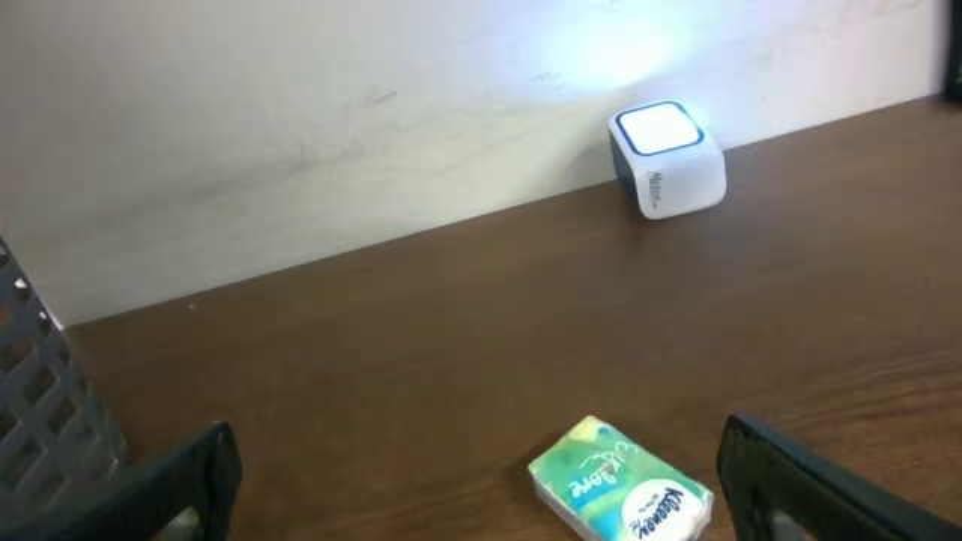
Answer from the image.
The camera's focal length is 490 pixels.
[request] how far do the fingers have to go forward to get to the teal tissue pack near (620, 495)
I need it in cm. Leave out the unit.
[reply] 9.1
[request] With depth held fixed, what translation aligns the gripper with the teal tissue pack near (620, 495)? I need it in cm.
[reply] 6.7 right and 12.6 down
